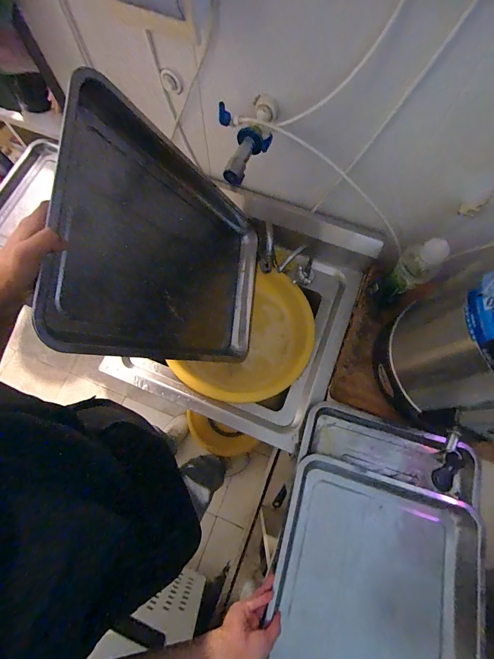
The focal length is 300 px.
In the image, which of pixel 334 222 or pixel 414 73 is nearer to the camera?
pixel 414 73

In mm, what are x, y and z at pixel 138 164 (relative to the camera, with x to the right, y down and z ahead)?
(-175, -267, 490)

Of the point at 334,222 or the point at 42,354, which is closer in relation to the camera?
the point at 334,222

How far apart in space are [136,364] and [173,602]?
74.9 cm

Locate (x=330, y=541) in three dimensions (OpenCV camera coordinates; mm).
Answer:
(161, 409, 583)

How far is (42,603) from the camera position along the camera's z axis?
0.405 metres

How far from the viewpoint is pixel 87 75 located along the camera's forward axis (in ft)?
1.178

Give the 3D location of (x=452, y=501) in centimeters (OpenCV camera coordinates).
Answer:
(37.7, 31.7, 55.6)

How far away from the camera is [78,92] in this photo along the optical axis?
0.356 m

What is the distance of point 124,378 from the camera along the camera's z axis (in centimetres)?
69.3

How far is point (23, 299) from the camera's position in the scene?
13.35 inches

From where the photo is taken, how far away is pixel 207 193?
61.1cm

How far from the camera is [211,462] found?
1232 mm

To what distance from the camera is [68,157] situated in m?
0.356

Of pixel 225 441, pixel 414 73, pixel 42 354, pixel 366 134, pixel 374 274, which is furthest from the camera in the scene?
pixel 42 354

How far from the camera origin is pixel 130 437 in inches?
21.56

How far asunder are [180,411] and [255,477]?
45.0 cm

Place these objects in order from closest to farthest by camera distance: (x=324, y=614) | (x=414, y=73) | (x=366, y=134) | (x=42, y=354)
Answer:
(x=414, y=73) < (x=366, y=134) < (x=324, y=614) < (x=42, y=354)

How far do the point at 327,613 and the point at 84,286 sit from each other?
0.692 metres

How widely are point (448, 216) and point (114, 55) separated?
0.730 metres

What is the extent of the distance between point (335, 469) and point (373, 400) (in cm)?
15.9

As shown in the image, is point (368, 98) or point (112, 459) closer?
point (368, 98)

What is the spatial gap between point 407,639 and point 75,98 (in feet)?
3.126
